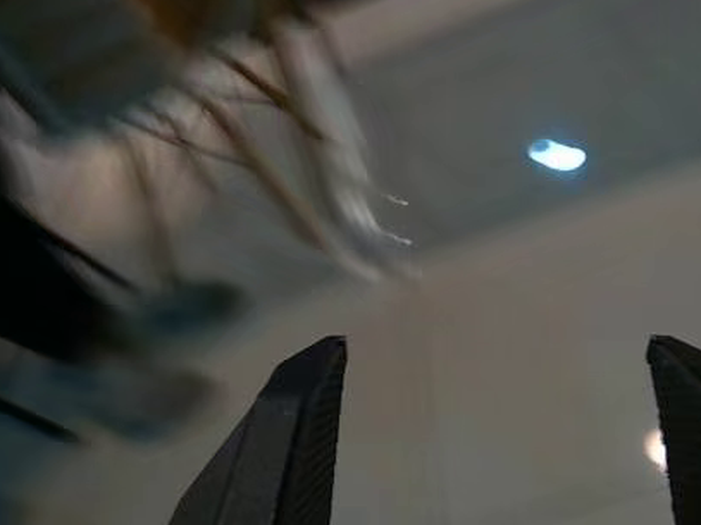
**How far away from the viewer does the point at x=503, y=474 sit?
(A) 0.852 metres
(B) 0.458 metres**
(A) 0.852 metres

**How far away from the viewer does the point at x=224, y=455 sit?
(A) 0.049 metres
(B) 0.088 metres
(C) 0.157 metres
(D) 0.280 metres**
(B) 0.088 metres

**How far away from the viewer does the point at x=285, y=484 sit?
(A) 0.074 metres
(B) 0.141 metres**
(A) 0.074 metres

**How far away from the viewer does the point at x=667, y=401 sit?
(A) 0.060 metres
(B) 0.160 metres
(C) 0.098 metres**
(C) 0.098 metres

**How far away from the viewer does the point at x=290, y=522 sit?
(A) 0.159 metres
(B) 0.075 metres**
(B) 0.075 metres

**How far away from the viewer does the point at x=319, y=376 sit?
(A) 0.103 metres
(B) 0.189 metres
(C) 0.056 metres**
(A) 0.103 metres

